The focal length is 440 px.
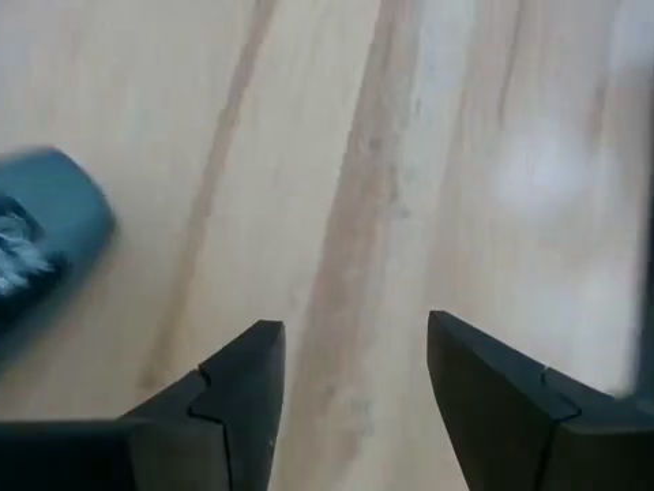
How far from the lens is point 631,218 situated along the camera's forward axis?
0.267 meters

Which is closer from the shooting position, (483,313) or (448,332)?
(448,332)

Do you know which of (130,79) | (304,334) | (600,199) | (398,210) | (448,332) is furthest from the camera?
(600,199)

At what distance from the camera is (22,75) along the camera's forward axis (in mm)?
132

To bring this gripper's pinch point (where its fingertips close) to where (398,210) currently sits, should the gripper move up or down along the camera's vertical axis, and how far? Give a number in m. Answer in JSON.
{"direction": "up", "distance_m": 0.036}

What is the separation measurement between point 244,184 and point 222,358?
0.095 m

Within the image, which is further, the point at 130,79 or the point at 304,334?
the point at 304,334

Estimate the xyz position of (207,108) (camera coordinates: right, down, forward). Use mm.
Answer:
(-43, -49, 158)

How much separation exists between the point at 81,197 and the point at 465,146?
16.6 centimetres

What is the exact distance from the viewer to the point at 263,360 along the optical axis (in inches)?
3.12

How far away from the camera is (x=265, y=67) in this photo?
16.9 cm

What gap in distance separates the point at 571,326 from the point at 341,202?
0.506ft

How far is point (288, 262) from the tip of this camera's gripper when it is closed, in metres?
0.065

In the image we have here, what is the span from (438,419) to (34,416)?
157 millimetres

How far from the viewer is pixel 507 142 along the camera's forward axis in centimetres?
22.6

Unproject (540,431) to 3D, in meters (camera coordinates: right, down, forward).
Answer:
(0.030, 0.026, 0.062)

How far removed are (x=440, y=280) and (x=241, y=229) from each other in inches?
3.74

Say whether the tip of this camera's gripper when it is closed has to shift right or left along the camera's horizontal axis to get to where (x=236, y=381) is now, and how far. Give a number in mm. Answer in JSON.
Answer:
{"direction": "left", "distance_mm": 21}

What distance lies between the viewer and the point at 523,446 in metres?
0.066

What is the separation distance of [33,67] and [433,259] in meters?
0.167

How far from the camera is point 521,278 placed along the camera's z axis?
0.226 m

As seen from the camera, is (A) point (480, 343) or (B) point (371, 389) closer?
(A) point (480, 343)

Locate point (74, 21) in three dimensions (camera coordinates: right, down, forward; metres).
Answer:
(-0.082, -0.072, 0.140)

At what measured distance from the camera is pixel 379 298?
0.615ft

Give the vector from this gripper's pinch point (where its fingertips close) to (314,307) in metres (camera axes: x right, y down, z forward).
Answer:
(-0.012, 0.004, 0.064)

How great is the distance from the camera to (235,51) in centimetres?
16.4

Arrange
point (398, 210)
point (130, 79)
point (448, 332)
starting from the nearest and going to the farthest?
point (448, 332) < point (130, 79) < point (398, 210)
